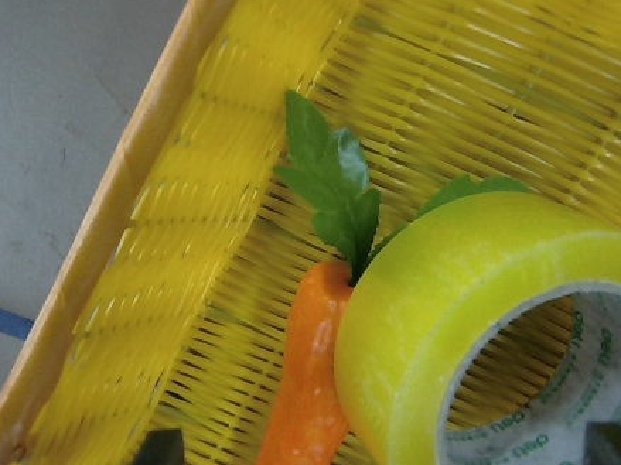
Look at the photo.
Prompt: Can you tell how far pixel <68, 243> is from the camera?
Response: In this image, the depth of pixel <68, 243> is roughly 27.3 centimeters.

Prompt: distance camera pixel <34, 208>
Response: By my estimate, pixel <34, 208> is 27.2 centimeters from the camera.

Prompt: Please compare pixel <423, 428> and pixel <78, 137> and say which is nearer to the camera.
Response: Of pixel <423, 428> and pixel <78, 137>, the one in front from the camera's view is pixel <423, 428>.

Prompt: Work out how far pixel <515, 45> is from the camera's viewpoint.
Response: The camera is separated from pixel <515, 45> by 23.3 centimeters.

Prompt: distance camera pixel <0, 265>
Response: The range from the camera to pixel <0, 265> is 27.8 centimeters.

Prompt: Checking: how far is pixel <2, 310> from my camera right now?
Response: Along the camera's viewing axis, pixel <2, 310> is 28.2 centimeters out.

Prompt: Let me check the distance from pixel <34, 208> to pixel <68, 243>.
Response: The segment joining pixel <34, 208> and pixel <68, 243> has a length of 2.0 centimeters.

